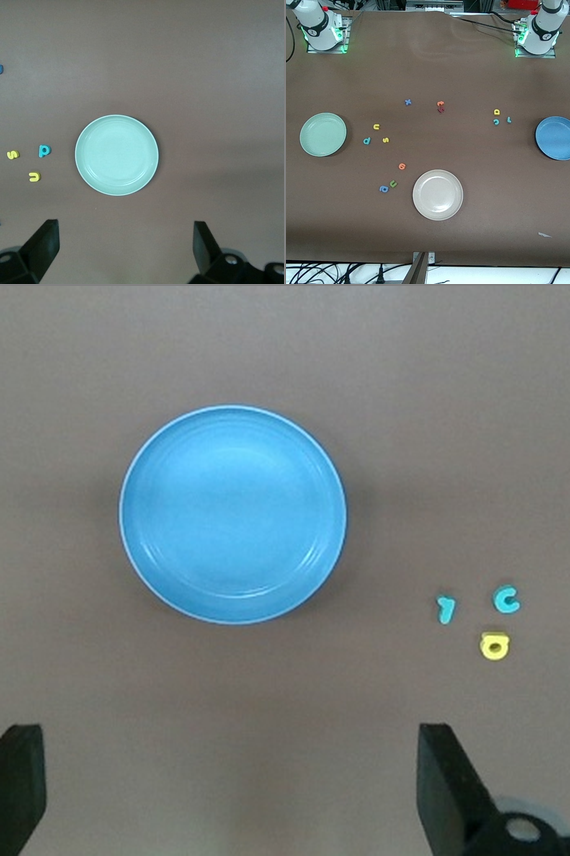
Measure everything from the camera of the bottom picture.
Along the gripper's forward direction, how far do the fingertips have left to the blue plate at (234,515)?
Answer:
Approximately 412 mm.
